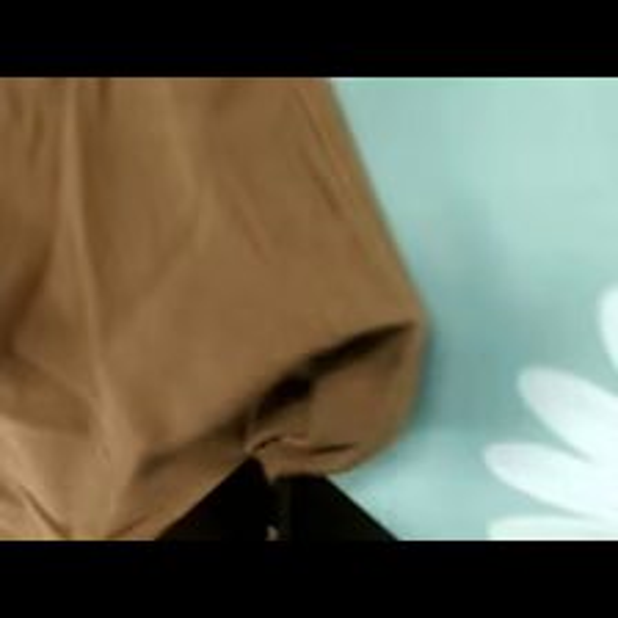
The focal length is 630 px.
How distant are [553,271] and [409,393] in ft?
0.14

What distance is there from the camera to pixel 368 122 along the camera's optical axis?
0.13 meters

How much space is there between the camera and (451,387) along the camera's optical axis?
0.496ft

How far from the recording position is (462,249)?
135 mm

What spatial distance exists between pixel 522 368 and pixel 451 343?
0.02 m

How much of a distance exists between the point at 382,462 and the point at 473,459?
0.93 inches

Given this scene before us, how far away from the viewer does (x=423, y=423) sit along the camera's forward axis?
0.16 metres

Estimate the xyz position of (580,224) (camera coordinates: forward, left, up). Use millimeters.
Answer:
(123, -61, 23)

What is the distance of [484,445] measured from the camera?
0.15 m

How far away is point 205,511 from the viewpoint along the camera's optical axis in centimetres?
14.4

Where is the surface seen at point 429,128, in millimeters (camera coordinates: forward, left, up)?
(127, -32, 43)

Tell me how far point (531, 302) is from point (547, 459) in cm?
4.0

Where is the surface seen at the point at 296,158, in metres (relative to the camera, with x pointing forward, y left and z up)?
(0.144, -0.006, 0.042)

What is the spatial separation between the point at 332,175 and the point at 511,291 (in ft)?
0.15

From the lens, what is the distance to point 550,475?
0.15m

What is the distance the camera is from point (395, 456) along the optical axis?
16.6 centimetres

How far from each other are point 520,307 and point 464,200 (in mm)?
26

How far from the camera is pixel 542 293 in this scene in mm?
132
